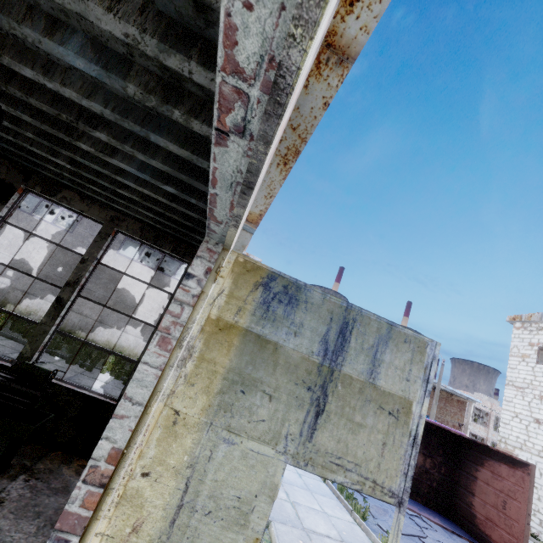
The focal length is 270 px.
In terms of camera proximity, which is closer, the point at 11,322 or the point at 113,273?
the point at 11,322

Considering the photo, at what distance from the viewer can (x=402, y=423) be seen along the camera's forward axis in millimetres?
2957

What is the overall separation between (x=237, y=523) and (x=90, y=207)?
6151 millimetres

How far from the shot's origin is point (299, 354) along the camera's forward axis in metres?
2.94

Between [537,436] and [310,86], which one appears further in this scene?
[537,436]

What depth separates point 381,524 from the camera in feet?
25.3

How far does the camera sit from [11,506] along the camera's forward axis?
11.5ft

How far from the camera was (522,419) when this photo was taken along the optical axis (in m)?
15.3

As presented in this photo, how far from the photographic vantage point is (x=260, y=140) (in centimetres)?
130

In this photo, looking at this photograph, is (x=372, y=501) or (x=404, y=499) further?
(x=372, y=501)

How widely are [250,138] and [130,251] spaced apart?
3313cm

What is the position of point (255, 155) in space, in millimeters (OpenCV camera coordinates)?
(-82, -606, 1421)

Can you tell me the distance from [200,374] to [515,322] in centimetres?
2268

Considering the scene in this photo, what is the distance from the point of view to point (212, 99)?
7.37 ft

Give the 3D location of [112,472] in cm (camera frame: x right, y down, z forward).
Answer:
(-144, 181, 245)

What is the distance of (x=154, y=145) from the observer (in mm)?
3188

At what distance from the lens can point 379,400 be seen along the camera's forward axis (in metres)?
2.97

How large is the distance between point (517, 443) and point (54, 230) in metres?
27.8

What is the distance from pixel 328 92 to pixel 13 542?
5671 mm

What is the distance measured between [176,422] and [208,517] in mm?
866

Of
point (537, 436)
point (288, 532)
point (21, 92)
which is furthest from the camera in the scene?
point (537, 436)

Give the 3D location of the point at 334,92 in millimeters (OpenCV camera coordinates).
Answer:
(476, -1344, 2043)

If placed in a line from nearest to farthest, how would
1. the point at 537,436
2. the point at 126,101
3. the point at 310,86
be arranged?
the point at 310,86, the point at 126,101, the point at 537,436
